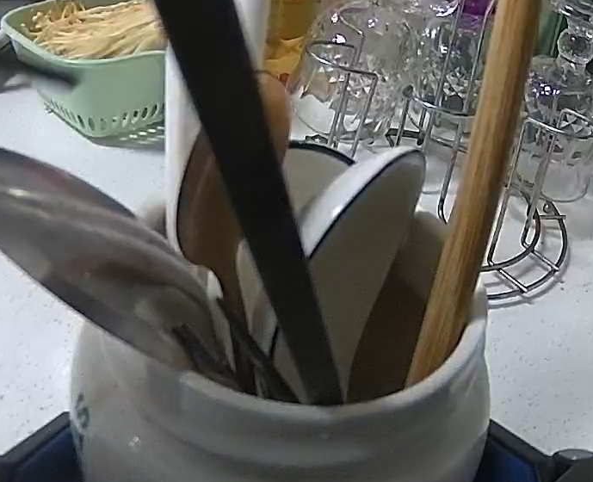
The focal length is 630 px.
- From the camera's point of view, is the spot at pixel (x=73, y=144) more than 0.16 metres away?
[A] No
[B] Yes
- B
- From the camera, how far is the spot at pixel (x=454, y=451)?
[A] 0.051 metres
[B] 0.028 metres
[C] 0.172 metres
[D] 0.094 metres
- D
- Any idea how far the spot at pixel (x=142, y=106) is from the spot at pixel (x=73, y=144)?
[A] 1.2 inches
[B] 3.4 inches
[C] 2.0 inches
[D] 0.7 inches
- C
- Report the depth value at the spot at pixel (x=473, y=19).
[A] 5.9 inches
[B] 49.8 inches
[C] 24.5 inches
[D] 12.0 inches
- D
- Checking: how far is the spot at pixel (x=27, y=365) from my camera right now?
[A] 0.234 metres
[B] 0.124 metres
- A
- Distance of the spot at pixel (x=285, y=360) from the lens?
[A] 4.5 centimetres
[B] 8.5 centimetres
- B
